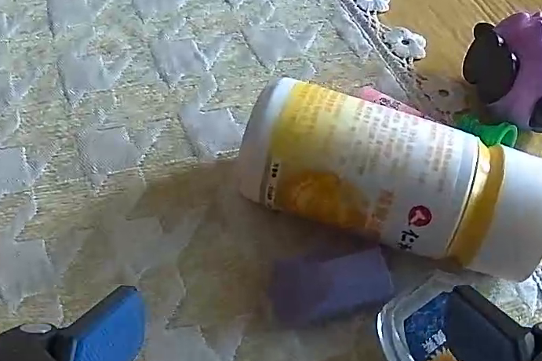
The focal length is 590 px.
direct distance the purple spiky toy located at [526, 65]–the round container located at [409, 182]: 9 cm
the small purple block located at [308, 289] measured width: 2 cm
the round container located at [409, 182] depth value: 18 cm
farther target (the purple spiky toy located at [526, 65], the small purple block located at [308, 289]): the purple spiky toy
